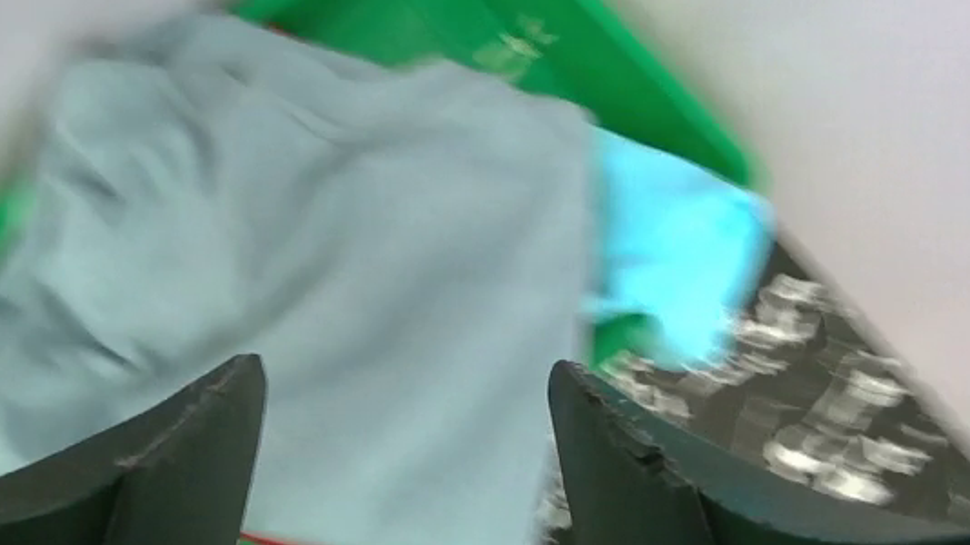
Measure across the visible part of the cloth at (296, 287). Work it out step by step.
True size ≈ 24.4 cm
Edges: (21, 227), (583, 350)
Size in pixels = sqrt((583 - 21)^2 + (350 - 227)^2) = 575 px
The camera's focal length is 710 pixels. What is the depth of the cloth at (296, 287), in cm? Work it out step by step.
Distance = focal length * true size / size in pixels = 710 * 24.4 / 575 = 30.1 cm
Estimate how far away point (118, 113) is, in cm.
26.9
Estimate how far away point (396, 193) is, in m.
0.299
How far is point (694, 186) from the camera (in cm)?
33.9
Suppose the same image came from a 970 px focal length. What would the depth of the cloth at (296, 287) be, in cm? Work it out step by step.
Distance = focal length * true size / size in pixels = 970 * 24.4 / 575 = 41.2 cm
